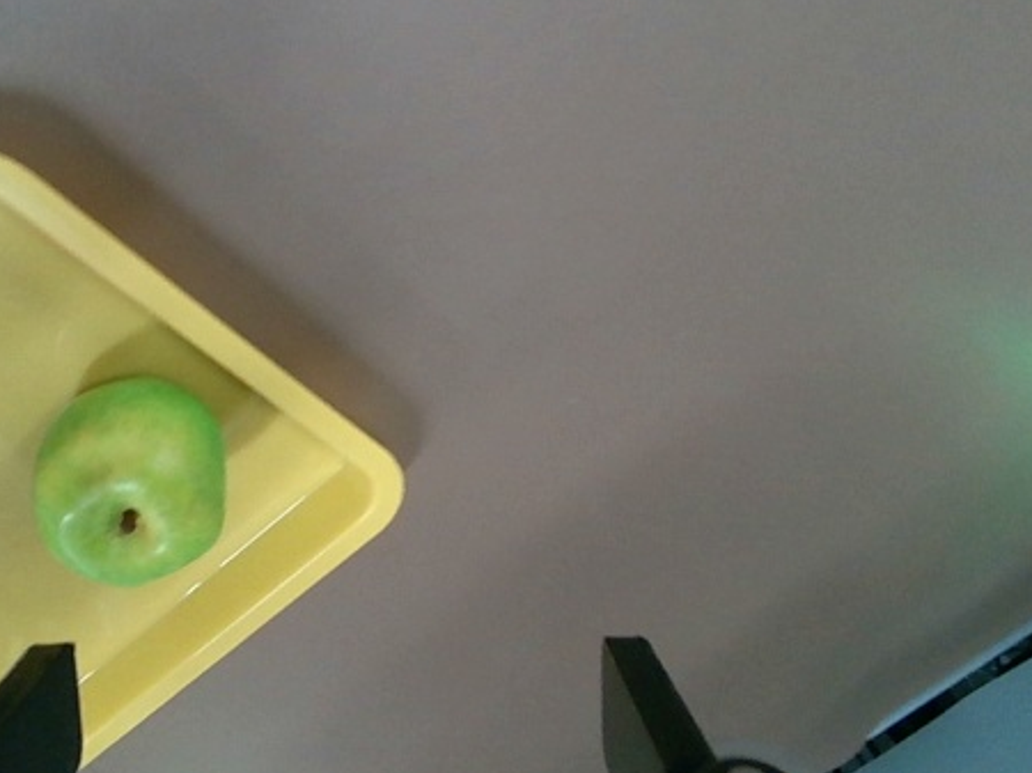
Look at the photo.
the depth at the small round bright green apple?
33.5 cm
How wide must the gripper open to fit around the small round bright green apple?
7.1 cm
